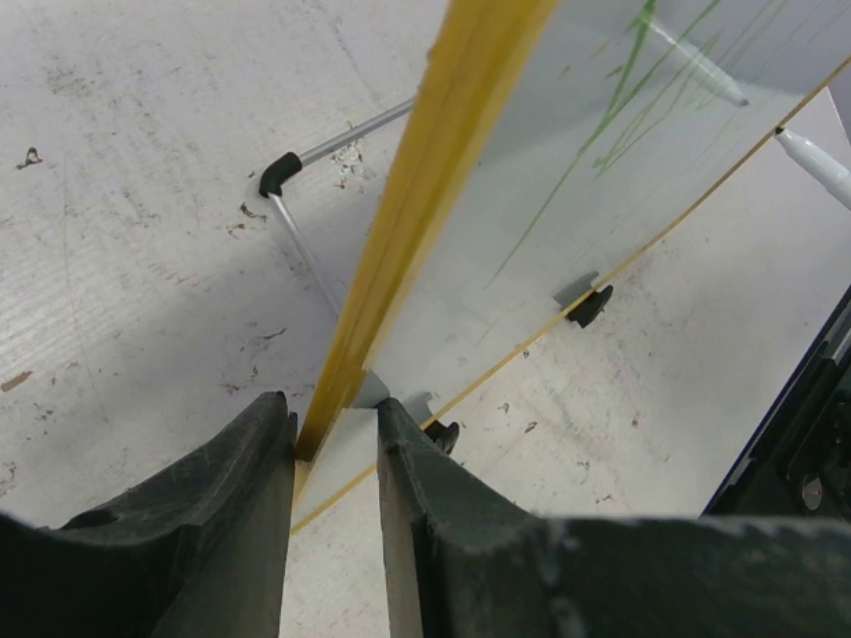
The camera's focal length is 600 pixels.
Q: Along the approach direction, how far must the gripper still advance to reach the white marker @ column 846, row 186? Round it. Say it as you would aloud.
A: ten centimetres
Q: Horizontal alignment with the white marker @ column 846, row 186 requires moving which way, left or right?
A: right
